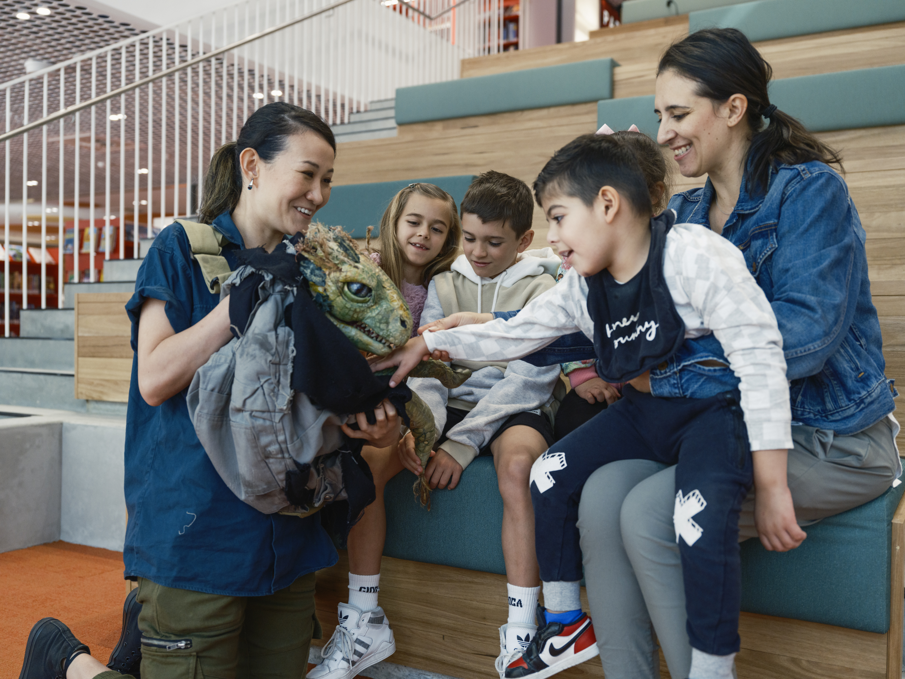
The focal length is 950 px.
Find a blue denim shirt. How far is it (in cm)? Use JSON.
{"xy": [185, 476], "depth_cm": 152.4}
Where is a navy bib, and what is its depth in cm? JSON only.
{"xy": [634, 313], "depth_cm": 149.6}
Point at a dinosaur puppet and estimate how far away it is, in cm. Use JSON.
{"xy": [371, 321], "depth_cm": 148.6}
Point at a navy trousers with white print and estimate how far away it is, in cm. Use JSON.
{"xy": [696, 497], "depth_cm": 135.7}
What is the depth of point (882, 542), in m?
1.528
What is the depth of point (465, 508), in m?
1.852
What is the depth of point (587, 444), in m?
1.599
